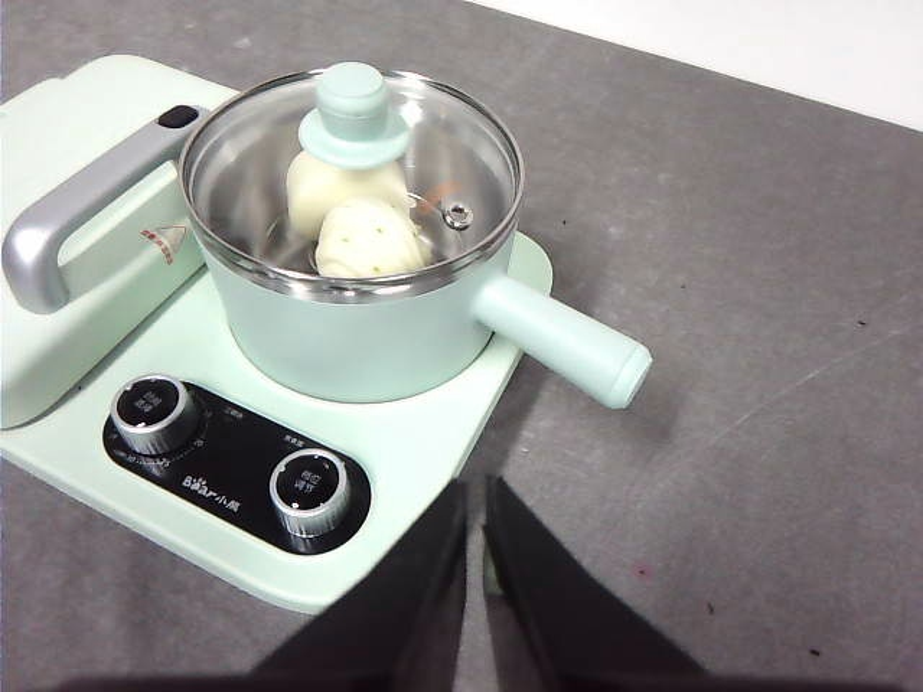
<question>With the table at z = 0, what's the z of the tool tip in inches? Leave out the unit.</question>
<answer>8.8</answer>
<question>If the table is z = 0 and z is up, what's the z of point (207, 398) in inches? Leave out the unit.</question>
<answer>2.3</answer>
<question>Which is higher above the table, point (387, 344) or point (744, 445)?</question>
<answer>point (387, 344)</answer>
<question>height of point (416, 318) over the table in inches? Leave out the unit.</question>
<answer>4.5</answer>
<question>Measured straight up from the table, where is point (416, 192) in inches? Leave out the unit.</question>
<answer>4.2</answer>
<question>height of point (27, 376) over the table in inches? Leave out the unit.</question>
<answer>3.3</answer>
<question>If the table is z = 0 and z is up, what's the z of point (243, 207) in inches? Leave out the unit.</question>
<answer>4.5</answer>
